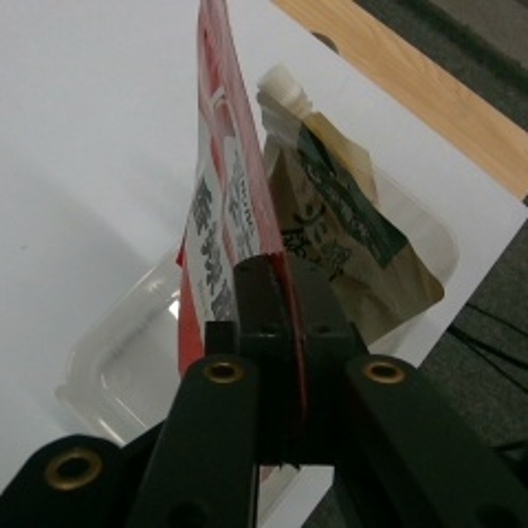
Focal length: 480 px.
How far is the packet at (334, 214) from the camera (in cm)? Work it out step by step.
Physical span ≈ 14.7 cm
Edges: (259, 81), (397, 326)
Span in the image = sqrt((397 - 259)^2 + (326 - 81)^2) = 281 px
Depth = focal length * physical span / span in the image = 480 * 14.7 / 281 = 25.1 cm
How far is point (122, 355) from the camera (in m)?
0.343
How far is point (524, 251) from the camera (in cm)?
119.4
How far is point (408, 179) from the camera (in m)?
0.421
